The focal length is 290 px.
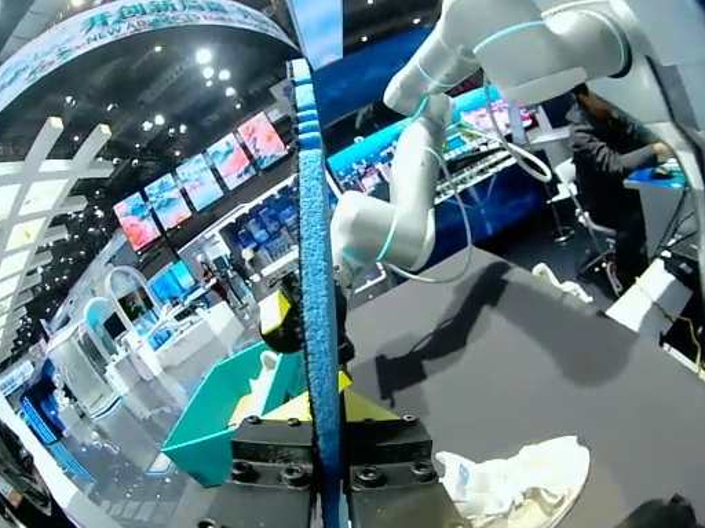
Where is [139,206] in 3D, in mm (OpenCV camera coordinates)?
(-5277, -1540, 5780)

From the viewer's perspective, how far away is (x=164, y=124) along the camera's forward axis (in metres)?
4.96

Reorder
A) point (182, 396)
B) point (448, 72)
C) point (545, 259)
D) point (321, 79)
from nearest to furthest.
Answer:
point (448, 72)
point (545, 259)
point (321, 79)
point (182, 396)

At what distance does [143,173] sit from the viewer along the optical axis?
18.762 ft

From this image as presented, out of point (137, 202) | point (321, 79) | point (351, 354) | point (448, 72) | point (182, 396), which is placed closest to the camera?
point (351, 354)

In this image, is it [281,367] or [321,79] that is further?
[321,79]

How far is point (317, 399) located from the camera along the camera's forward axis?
70 mm

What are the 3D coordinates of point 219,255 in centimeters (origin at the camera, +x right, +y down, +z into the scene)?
(-307.2, -24.4, 628.1)

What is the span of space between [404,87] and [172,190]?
7252mm

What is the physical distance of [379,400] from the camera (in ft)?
1.70

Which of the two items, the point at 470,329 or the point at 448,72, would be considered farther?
the point at 470,329

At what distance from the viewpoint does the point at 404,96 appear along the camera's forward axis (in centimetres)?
55.4

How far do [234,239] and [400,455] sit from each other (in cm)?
689.9

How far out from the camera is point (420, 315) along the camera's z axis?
0.74m

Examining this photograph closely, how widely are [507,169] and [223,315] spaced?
17.502 feet

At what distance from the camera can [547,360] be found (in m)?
0.38

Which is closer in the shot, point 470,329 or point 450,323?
point 470,329

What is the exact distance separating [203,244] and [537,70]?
278.52 inches

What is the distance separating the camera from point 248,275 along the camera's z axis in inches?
248.61

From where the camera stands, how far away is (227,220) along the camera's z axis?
6325 mm

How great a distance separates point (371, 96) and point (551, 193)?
1780 millimetres

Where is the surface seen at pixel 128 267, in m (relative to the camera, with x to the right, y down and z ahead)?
(-5.181, -0.024, 5.322)

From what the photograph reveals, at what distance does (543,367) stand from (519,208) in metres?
2.42
